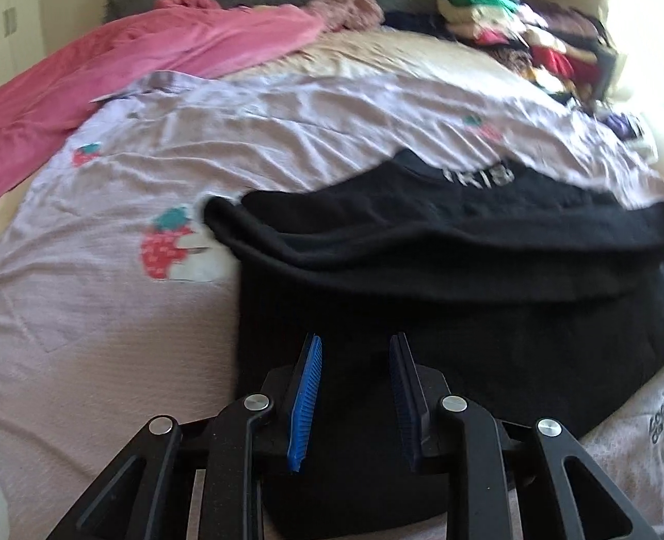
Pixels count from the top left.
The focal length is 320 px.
(1) Quick one: depth of point [110, 427]?
Solution: It's roughly 0.125 meters from the lens.
(2) Less than 0.2 meters from the camera: is that where point [250, 413] is? Reply YES or NO.
Solution: YES
(3) Point [387, 24] — depth?
Solution: Around 1.312 meters.
(4) camera to point [576, 305] distance pls
Solution: Close to 0.156 meters.
